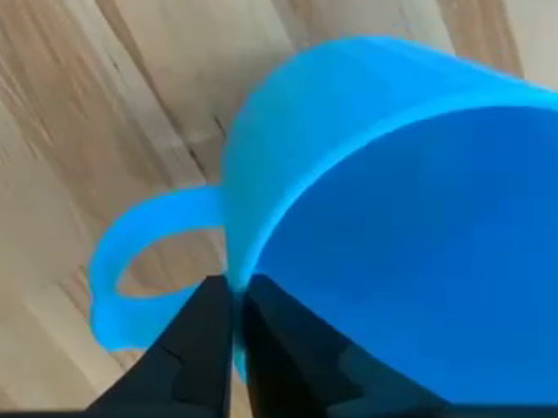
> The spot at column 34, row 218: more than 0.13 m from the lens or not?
yes
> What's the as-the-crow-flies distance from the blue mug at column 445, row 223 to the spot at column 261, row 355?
About 0.089 m.
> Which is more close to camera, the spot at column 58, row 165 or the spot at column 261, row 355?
That's the spot at column 261, row 355.
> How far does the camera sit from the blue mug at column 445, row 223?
Around 0.157 m.
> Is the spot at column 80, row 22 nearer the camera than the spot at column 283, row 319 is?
no
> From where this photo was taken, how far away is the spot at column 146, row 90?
The camera is 0.170 m from the spot at column 146, row 90.
